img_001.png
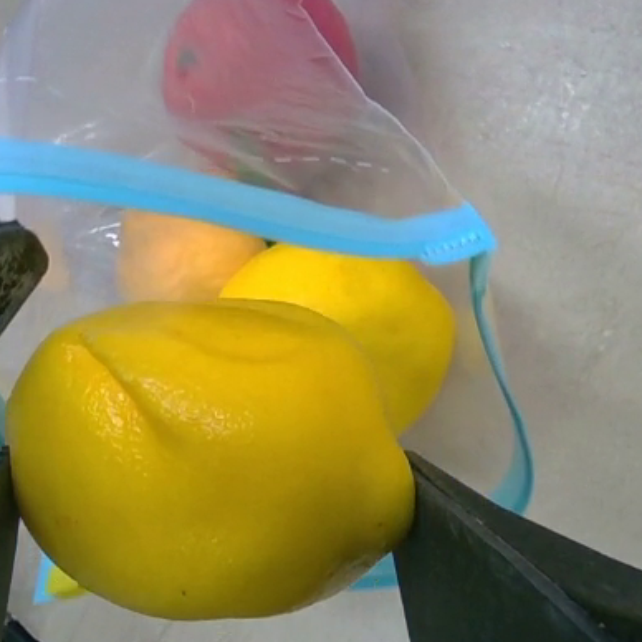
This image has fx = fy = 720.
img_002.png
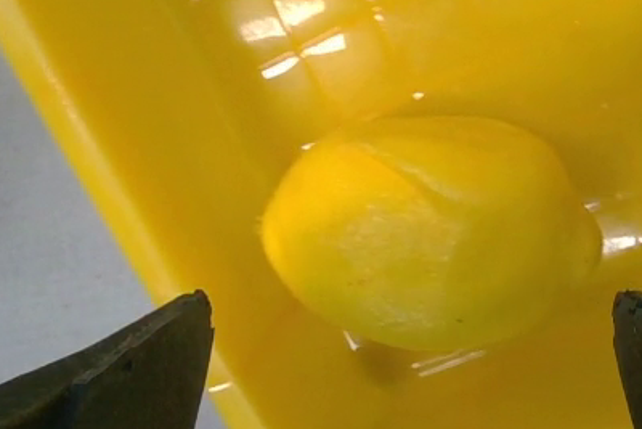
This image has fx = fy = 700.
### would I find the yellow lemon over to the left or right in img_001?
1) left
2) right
1)

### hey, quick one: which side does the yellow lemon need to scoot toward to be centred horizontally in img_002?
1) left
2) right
1)

